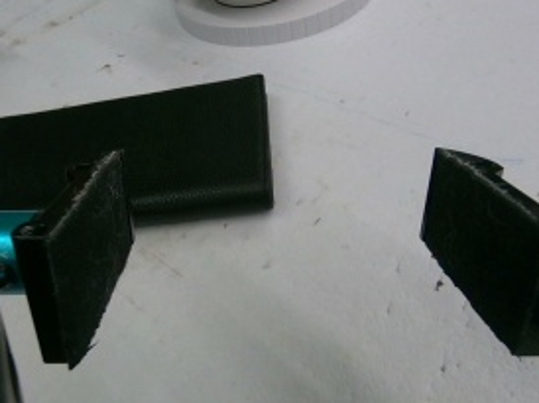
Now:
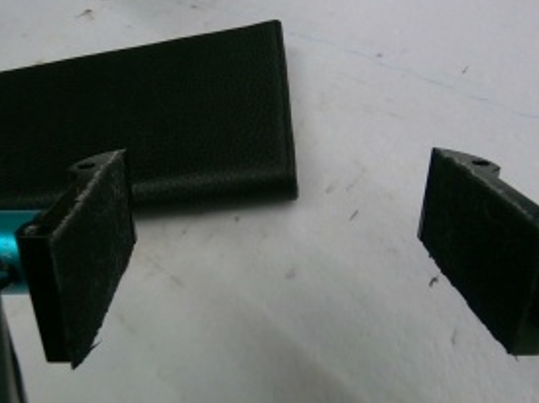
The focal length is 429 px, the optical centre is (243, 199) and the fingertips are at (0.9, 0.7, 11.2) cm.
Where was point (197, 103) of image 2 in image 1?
[195, 136]
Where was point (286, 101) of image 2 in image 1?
[265, 134]
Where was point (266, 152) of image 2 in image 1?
[248, 171]
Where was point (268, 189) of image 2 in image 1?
[250, 201]
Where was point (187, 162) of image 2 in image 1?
[187, 179]
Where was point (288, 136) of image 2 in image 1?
[266, 160]
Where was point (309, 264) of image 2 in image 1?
[283, 258]
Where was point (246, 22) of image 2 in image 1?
[236, 75]
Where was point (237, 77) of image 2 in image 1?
[227, 117]
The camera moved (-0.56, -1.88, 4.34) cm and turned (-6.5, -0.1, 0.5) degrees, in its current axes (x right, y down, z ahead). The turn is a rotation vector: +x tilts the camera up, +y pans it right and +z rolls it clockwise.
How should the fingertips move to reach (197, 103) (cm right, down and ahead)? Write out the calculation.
Match in image 1: (195, 136)
Lens distortion: small
With the camera's turn undone = (195, 136) rotated by (6.5, 0.1, -0.5) degrees = (194, 86)
Shift in y = 86 − 103 = -17 px
Pixels from centre = 86 − 199 = -113 px
Depth = (focal length × move down − pixels from centre × move ahead) / shift = (429 × (-1.88) − (-113) × 4.34) / (-17) = (-806.52 − (-490.42)) / (-17) = -316.1 / (-17) = 18.6 cm
Right of the camera = (x − centre x) × depth / focal length = (197 − 243) × 18.6 / 429 = -2.0 cm
Down from the camera = (y − centre y) × depth / focal length = (103 − 199) × 18.6 / 429 = -4.2 cm
From the fingertips = (right, down, depth) − fingertips = (-2.0, -4.2, 18.6) − (0.9, 0.7, 11.2) = (-2.9, -4.9, 7.4) cm
If I closed now, would that point be between the fingertips? no
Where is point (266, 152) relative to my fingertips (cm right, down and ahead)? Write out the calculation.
Match in image 1: (248, 171)
Lens distortion: small
With the camera's turn undone = (248, 171) rotated by (6.5, 0.1, -0.5) degrees = (248, 121)
Shift in y = 121 − 152 = -31 px
Pixels from centre = 121 − 199 = -78 px
Depth = (focal length × move down − pixels from centre × move ahead) / shift = (429 × (-1.88) − (-78) × 4.34) / (-31) = (-806.52 − (-338.52)) / (-31) = -468 / (-31) = 15.1 cm
Right of the camera = (x − centre x) × depth / focal length = (266 − 243) × 15.1 / 429 = 0.8 cm
Down from the camera = (y − centre y) × depth / focal length = (152 − 199) × 15.1 / 429 = -1.7 cm
From the fingertips = (right, down, depth) − fingertips = (0.8, -1.7, 15.1) − (0.9, 0.7, 11.2) = (-0.1, -2.4, 3.9) cm
If I closed now, would that point be between the fingertips? no
